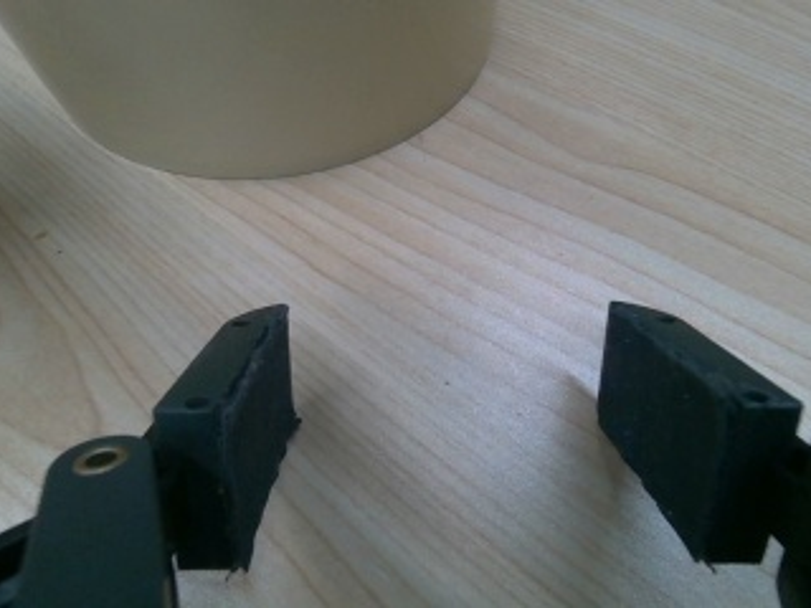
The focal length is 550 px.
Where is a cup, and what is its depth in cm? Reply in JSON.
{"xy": [219, 87], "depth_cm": 11.4}
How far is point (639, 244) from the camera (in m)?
0.126
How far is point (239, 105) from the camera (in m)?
0.118
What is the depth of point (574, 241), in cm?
12.7
